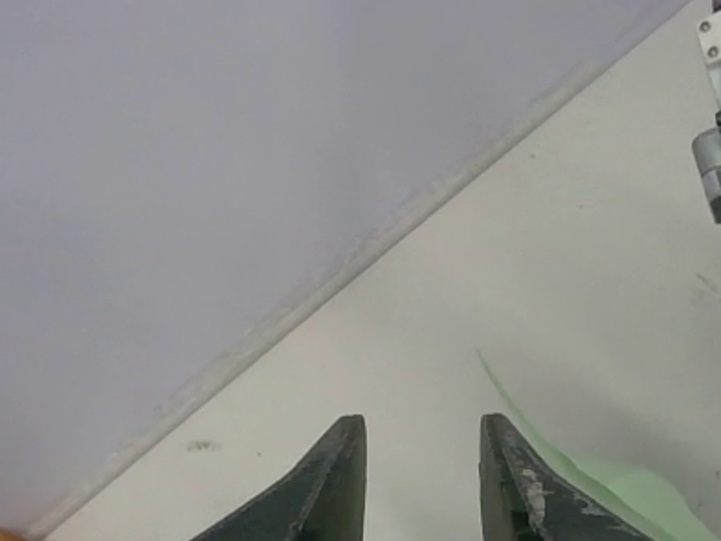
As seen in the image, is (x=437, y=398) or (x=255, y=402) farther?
(x=255, y=402)

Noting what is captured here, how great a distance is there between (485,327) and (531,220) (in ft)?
0.364

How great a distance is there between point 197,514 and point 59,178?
0.270 meters

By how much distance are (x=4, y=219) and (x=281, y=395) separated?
0.244m

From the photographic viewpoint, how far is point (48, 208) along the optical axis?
0.477 m

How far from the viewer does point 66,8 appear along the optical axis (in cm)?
42.7

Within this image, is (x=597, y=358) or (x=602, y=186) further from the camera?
(x=602, y=186)

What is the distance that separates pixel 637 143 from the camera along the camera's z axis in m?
0.621

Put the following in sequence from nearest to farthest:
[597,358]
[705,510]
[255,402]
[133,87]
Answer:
[705,510] < [133,87] < [597,358] < [255,402]

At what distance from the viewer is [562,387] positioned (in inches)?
20.00

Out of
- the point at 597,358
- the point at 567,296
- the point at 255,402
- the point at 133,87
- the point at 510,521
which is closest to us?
the point at 510,521

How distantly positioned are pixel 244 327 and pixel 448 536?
0.817ft

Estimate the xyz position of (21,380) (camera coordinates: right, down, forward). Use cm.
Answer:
(-24.0, 7.9, 52.6)

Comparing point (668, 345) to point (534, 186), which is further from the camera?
point (534, 186)

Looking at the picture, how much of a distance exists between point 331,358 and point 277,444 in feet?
0.274

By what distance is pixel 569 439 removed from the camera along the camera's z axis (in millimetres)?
482

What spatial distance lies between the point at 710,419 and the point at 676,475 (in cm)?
4.7

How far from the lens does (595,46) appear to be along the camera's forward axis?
2.214ft

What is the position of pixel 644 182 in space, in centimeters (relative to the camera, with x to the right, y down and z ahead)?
(24.0, -7.5, 59.3)

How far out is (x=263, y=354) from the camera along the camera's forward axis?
63.2 centimetres

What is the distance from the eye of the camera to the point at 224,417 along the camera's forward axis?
0.608 m

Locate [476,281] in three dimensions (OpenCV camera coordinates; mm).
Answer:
(97, 10, 596)

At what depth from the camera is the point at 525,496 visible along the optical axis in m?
0.093
